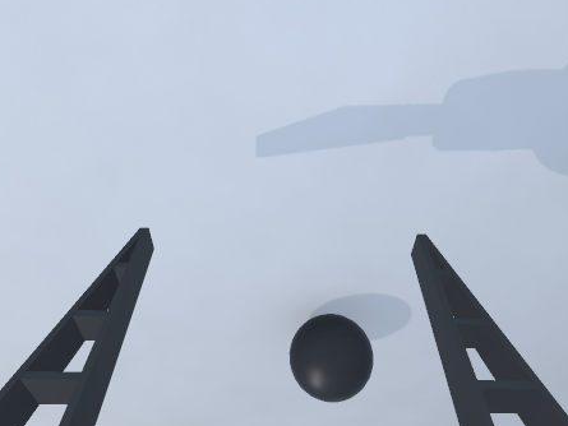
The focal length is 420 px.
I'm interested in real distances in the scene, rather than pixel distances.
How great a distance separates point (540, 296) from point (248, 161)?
0.595ft

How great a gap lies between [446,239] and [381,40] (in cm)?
10.2

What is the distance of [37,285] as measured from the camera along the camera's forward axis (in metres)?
0.20

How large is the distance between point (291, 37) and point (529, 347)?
24.2 centimetres

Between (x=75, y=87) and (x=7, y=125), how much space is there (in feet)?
0.10

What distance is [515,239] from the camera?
0.20 meters

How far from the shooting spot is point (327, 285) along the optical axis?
21.3cm

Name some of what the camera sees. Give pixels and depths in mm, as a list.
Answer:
- ball (331, 357): 195 mm

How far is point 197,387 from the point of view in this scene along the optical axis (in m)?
0.27

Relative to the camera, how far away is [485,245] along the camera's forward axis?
202mm

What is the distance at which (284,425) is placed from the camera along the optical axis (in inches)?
12.03

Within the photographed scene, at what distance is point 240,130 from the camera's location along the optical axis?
156 millimetres

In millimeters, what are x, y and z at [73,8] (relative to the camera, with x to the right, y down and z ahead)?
(-64, -62, 127)

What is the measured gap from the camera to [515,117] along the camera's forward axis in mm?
160

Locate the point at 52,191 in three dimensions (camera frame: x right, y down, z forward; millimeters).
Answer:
(-92, -8, 167)
